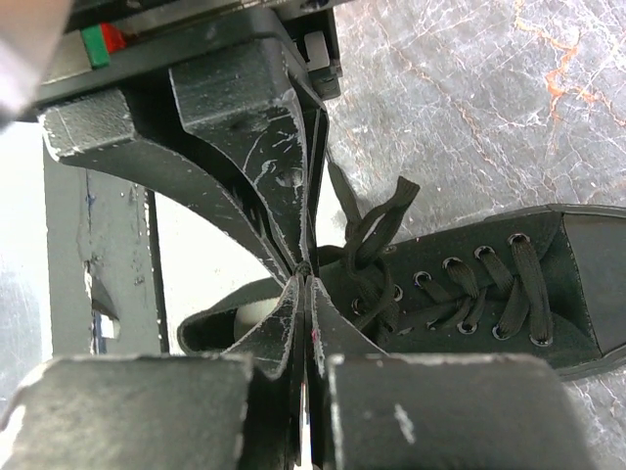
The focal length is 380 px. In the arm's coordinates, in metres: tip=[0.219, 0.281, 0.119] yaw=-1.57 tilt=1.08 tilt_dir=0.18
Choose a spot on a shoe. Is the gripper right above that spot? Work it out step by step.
Shoe: at (526, 281)
Going straight down, the gripper lands at: (360, 295)
Error right in the image ≈ 0.088 m
Error up in the image ≈ 0.004 m
Image right, in the arm's axes = (cos(yaw), sin(yaw)) = (cos(-1.57), sin(-1.57)) = (0.001, -1.000)
Image up, in the arm's axes = (-sin(yaw), cos(yaw)) = (1.000, 0.001)
Move = error right × image right + error up × image up = 0.088 × (0.001, -1.000) + 0.004 × (1.000, 0.001) = (0.004, -0.088) m
Target = tip + move = (0.219, 0.281) + (0.004, -0.088) = (0.223, 0.193) m
Length of the move = √(0.004² + (-0.088)²) = 0.088 m
Lined up (within 0.02 m)? 0.088 ≥ 0.02, so no
